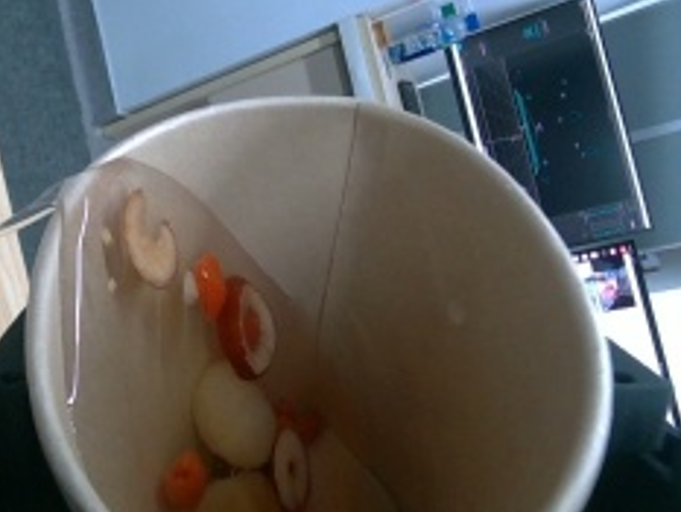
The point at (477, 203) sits 0.10 m from the camera.
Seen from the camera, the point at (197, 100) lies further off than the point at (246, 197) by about 1.42 m.
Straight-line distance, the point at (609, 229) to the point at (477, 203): 1.73 m.
